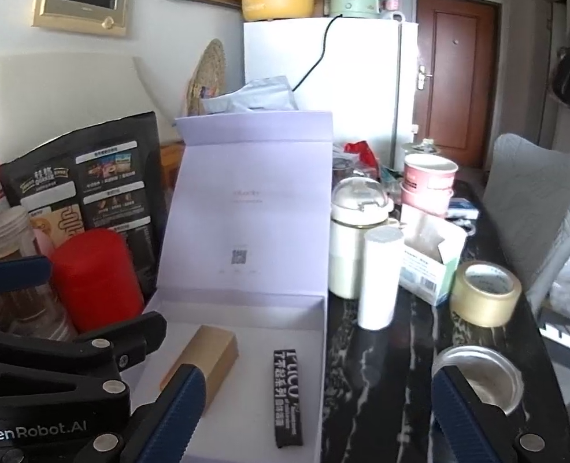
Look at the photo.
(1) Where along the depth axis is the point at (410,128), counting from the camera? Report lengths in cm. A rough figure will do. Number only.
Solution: 98
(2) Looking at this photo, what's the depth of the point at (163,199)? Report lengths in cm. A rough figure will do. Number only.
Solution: 47
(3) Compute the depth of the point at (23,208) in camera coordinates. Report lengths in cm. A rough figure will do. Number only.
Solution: 28
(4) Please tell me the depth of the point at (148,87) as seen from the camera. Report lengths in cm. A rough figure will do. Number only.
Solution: 71
